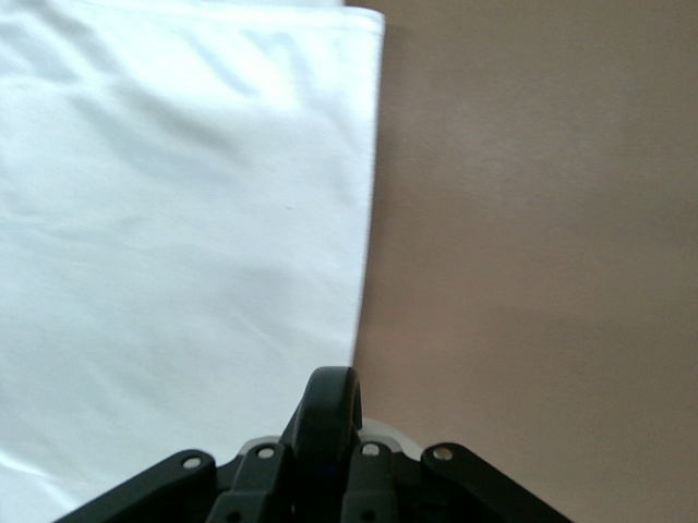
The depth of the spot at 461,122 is 24.0cm.
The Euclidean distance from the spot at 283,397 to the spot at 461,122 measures 21.2cm.
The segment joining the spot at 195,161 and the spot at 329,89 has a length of 9.0cm.
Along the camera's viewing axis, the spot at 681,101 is 23.2cm out.
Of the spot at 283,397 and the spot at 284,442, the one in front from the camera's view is the spot at 284,442.
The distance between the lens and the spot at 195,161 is 25.0cm.
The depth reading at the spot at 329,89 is 23.1cm.
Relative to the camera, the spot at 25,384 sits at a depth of 29.9cm.
